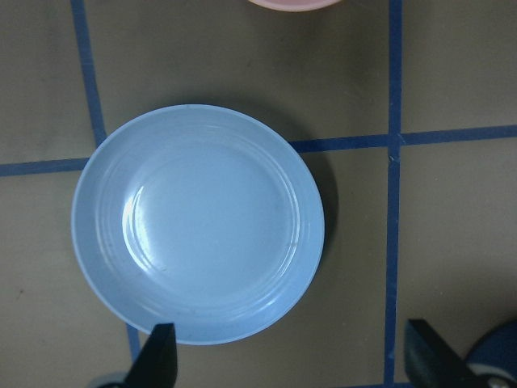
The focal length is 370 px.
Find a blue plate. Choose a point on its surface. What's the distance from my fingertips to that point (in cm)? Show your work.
Where the fingertips would meet: at (288, 331), depth ≈ 16.0 cm
Blue plate: at (198, 226), depth ≈ 31.6 cm
Ahead = object depth − fingertip depth = 31.6 − 16.0 = 15.6 cm
Right of the fingertips ≈ -6.6 cm
Down from the fingertips ≈ -3.0 cm
Straight-line distance = √(ahead² + right² + down²) = √(15.6² + (-6.6)² + (-3.0)²) = 17.2 cm
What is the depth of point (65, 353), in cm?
34.7
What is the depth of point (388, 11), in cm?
28.3
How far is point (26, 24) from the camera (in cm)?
28.0
